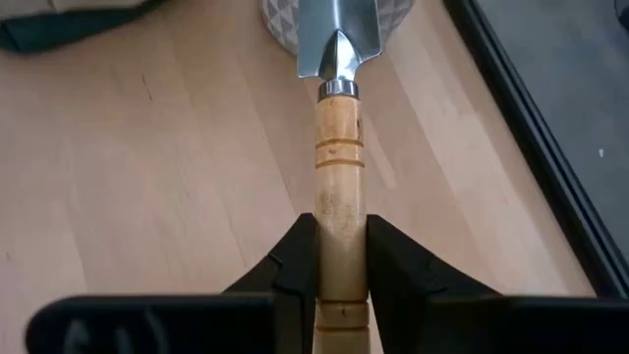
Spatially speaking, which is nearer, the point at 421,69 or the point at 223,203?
the point at 223,203

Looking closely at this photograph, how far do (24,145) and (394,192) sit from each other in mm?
265

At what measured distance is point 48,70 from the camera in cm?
22.2

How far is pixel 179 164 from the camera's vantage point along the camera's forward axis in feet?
0.747

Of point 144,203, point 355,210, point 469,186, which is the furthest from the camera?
point 469,186

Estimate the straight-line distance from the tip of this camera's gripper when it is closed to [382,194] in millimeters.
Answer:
161

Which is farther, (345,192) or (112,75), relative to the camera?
(112,75)

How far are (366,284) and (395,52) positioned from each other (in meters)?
0.272

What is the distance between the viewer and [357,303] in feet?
0.288

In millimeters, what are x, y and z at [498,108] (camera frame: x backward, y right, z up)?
(-323, 189, 68)

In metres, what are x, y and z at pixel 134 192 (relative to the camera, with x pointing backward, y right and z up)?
(-0.215, -0.121, -0.012)

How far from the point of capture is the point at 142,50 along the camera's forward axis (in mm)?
244

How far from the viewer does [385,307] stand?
3.17 inches

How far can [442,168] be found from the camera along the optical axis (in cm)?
28.6

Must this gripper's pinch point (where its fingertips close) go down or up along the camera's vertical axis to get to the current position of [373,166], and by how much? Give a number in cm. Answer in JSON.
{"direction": "up", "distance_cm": 2.6}

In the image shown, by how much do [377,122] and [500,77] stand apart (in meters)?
0.149

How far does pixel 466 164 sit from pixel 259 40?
216 millimetres

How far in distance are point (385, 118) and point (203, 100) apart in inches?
6.07

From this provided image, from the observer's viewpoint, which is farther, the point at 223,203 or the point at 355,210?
the point at 223,203

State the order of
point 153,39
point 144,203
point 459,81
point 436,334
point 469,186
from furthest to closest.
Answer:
point 459,81
point 469,186
point 153,39
point 144,203
point 436,334

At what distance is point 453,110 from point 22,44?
34.3 centimetres

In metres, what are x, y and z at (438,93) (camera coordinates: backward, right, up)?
(-0.308, 0.121, 0.079)

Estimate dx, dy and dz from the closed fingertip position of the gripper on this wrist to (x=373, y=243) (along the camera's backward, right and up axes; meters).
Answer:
(0.022, 0.006, 0.000)

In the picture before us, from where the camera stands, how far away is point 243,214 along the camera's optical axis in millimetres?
230

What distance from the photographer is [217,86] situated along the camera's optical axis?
0.252 m

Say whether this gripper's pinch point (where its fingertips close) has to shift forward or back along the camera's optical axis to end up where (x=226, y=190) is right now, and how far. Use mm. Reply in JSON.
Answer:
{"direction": "forward", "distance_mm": 122}

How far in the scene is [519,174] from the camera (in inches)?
12.05
